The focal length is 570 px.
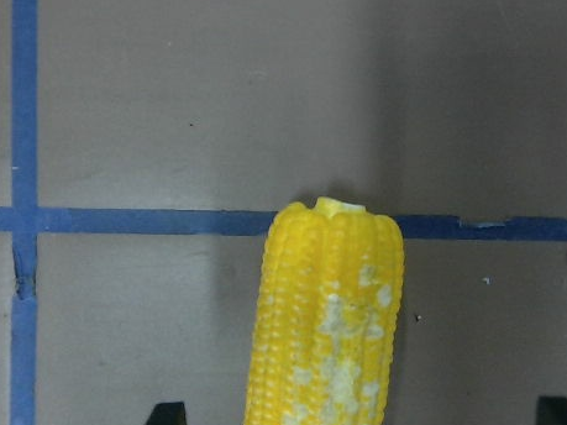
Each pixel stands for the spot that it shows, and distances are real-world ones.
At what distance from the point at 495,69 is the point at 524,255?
0.240ft

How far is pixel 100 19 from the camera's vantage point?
8.45 inches

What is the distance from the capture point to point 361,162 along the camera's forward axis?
0.715 ft

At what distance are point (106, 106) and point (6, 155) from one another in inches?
1.62

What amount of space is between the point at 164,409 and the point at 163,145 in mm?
107

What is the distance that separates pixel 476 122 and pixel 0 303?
0.19 m

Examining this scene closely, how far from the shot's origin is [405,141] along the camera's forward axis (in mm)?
218

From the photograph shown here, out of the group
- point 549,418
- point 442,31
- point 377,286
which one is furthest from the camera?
point 442,31

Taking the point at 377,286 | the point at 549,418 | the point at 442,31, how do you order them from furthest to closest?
the point at 442,31 → the point at 377,286 → the point at 549,418

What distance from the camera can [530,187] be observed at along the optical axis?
21.8cm

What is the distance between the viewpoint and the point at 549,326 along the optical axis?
8.74 inches

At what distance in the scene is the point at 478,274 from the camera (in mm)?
221

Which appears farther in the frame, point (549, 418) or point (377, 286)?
point (377, 286)

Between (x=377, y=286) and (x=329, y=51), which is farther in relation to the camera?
(x=329, y=51)

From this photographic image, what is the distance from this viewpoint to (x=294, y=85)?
21.6 cm

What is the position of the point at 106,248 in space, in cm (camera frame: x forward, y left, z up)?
(22.1, 6.7, -1.4)

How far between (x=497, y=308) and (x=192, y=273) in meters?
0.12

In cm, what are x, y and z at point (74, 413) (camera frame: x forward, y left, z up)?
(22.5, 8.0, -7.7)

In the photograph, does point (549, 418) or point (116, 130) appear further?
point (116, 130)

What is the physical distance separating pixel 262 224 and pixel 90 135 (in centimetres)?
7.2

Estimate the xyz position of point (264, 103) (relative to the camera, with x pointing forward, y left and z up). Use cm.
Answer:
(21.7, 0.7, 4.1)

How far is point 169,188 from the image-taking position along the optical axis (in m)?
0.22

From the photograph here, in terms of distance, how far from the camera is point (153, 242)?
22.0 cm
